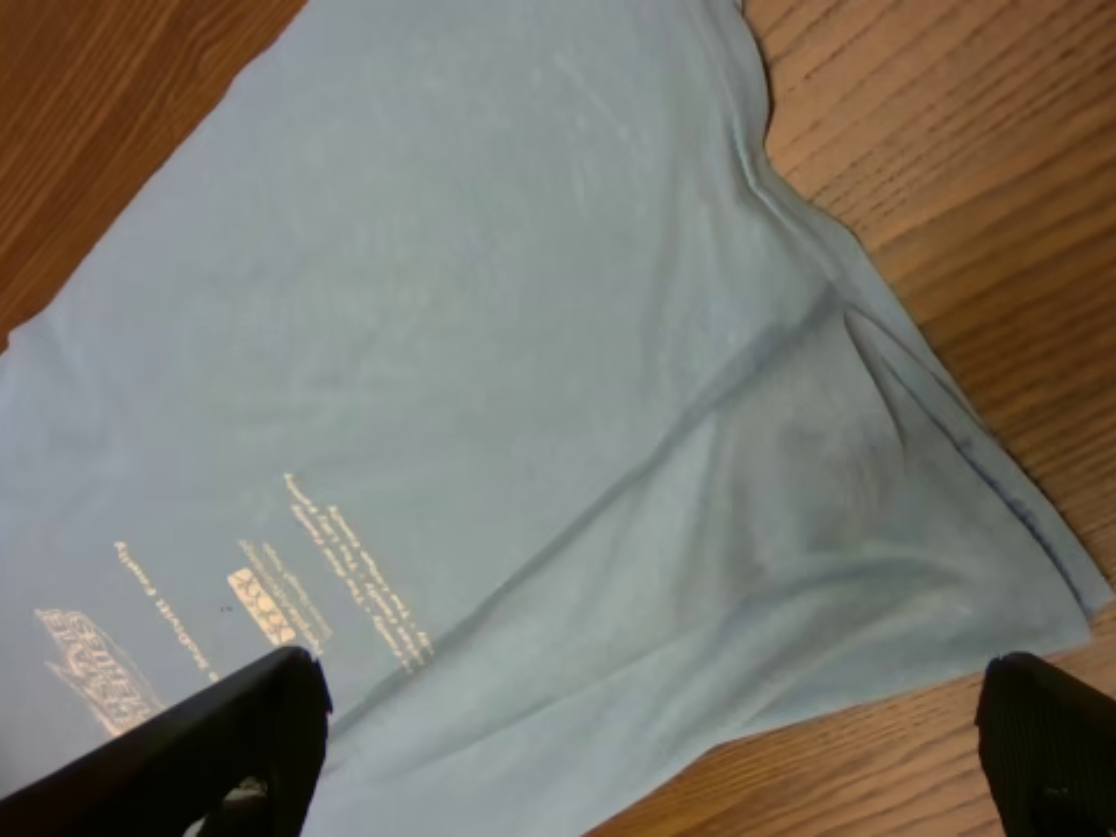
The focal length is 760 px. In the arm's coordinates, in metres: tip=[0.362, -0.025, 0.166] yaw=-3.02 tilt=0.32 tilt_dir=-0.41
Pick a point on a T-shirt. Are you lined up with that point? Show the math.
T-shirt: at (468, 408)
Spot straight below the gripper: (795, 389)
Offset right in the image ≈ -0.126 m
Offset up in the image ≈ -0.017 m
Image right, in the arm's axes = (cos(yaw), sin(yaw)) = (cos(-3.02), sin(-3.02)) = (-0.993, -0.121)
Image up, in the arm's axes = (-sin(yaw), cos(yaw)) = (0.121, -0.993)
Move = offset right × image right + offset up × image up = -0.126 × (-0.993, -0.121) + (-0.017) × (0.121, -0.993) = (0.123, 0.032) m
New position = tip + move = (0.362, -0.025) + (0.123, 0.032) = (0.485, 0.007) m
Distance to move = √(0.123² + 0.032²) = 0.127 m
Lined up (within 0.02 m)? 0.127 ≥ 0.02, so no
